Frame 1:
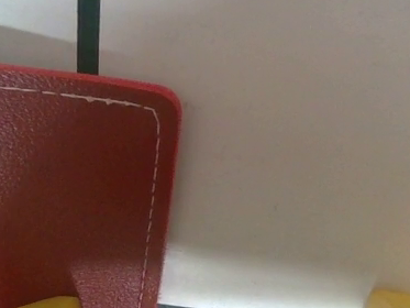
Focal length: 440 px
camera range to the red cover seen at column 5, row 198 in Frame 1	0.086 m
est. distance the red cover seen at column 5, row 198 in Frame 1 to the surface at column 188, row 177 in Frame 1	0.036 m
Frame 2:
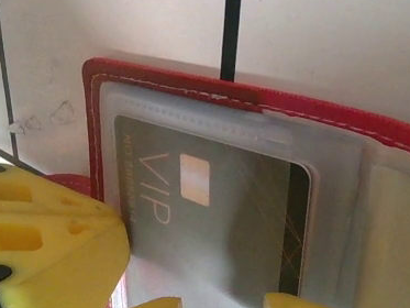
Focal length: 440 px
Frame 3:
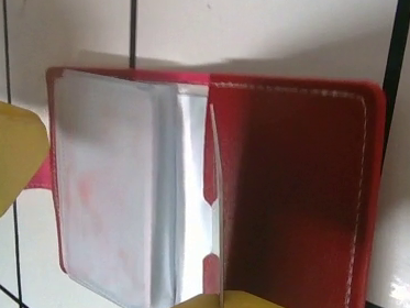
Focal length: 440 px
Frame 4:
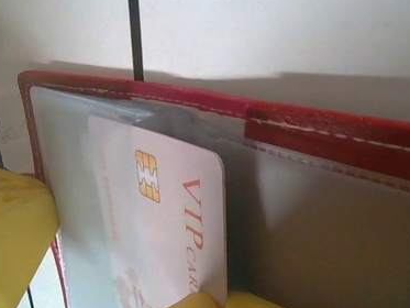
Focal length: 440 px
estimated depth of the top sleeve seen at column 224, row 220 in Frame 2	0.101 m
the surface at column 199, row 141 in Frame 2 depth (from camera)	0.100 m
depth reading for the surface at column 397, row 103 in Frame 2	0.076 m
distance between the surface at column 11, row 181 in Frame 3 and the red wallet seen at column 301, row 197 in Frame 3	0.104 m
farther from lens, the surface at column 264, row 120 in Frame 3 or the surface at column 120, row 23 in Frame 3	The surface at column 120, row 23 in Frame 3
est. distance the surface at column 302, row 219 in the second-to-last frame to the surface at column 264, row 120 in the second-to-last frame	0.031 m
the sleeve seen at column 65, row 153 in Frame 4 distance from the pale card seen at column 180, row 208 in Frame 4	0.057 m
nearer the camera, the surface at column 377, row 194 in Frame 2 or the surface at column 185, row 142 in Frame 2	The surface at column 377, row 194 in Frame 2
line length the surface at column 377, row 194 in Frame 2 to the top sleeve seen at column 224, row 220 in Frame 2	0.036 m
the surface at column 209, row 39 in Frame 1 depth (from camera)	0.075 m
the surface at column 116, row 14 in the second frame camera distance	0.114 m
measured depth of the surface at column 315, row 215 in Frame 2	0.086 m
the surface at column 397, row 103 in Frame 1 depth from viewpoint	0.077 m
